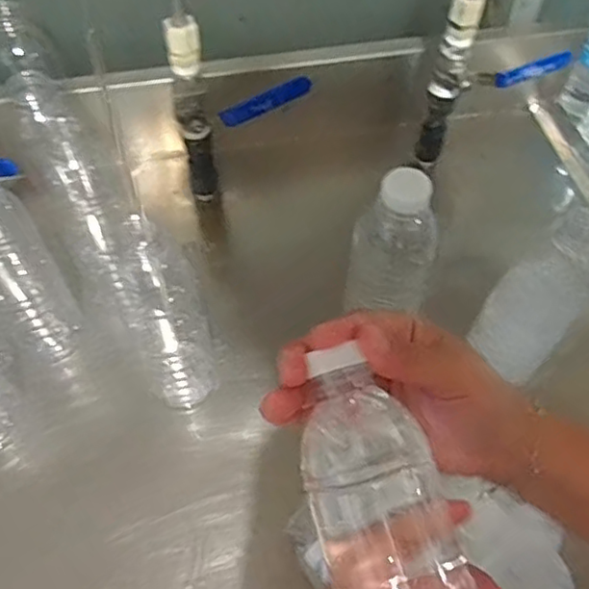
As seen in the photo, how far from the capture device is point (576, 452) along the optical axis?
12.72 inches

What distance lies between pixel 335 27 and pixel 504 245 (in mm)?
340

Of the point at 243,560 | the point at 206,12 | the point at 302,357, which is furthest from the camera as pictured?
the point at 206,12

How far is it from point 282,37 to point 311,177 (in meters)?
0.173

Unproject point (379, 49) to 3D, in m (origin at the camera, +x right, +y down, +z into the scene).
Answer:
(0.091, -0.261, 0.665)

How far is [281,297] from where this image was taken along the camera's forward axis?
845mm

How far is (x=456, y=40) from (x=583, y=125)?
26.9 centimetres

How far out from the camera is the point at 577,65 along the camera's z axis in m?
0.724

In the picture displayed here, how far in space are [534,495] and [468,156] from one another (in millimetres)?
521

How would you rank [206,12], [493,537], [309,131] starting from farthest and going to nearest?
[309,131], [206,12], [493,537]

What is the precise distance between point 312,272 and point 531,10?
40.5 centimetres

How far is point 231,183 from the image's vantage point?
2.644 feet

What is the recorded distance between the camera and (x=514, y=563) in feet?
1.392

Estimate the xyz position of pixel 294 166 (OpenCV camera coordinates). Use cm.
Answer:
(-0.1, -16.5, 80.2)

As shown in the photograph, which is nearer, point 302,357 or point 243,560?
point 302,357

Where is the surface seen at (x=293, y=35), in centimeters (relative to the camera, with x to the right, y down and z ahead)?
(-0.2, -30.1, 72.3)

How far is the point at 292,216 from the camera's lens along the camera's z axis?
82.6 centimetres

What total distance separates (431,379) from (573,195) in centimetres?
51.5

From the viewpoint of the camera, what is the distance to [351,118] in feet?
2.521

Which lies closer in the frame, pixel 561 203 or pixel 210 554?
pixel 210 554

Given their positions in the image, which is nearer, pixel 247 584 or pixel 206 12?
pixel 247 584

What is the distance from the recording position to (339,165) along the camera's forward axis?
799 mm

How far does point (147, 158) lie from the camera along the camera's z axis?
68.7 cm
